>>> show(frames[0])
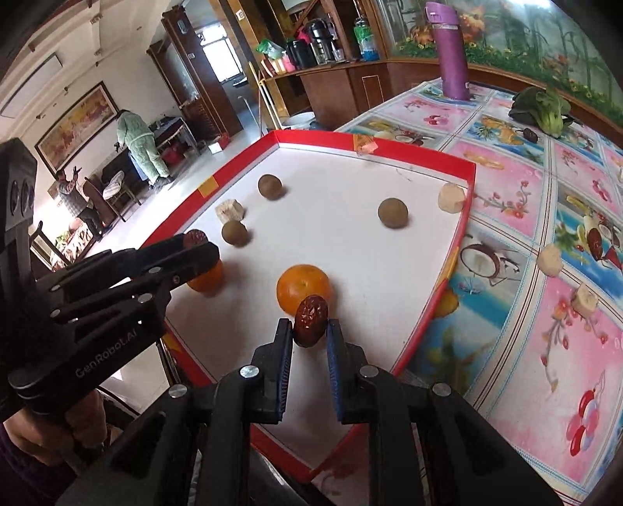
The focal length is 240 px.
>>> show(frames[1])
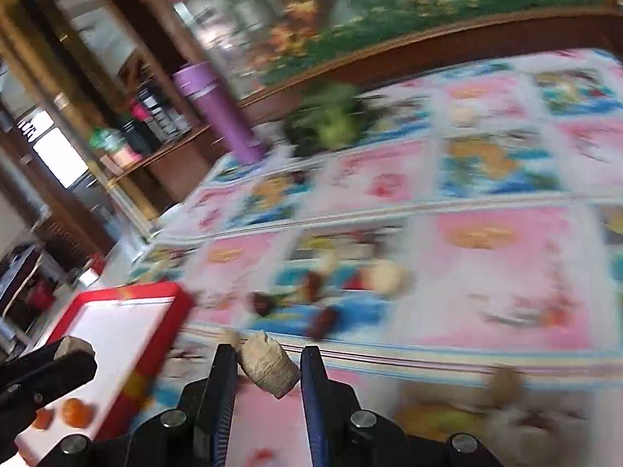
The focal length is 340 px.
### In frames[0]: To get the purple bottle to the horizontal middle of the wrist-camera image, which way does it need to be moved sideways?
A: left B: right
A

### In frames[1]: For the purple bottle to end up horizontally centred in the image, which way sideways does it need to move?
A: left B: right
B

